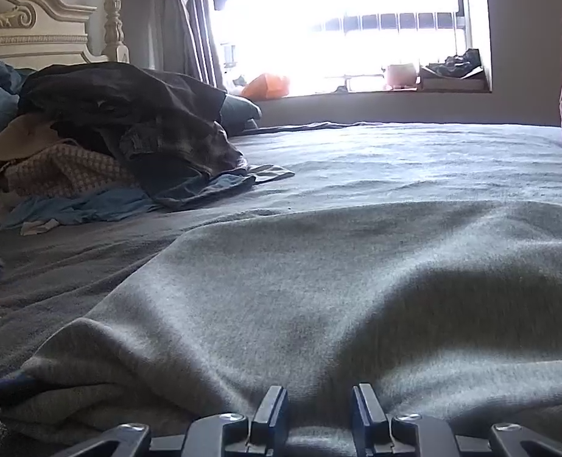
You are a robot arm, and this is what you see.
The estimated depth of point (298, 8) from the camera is 9.1 ft.
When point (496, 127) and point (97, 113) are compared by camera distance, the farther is point (496, 127).
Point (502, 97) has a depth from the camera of 6.8 ft.
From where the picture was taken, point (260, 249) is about 0.9 ft away.
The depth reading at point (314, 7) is 9.2 ft.
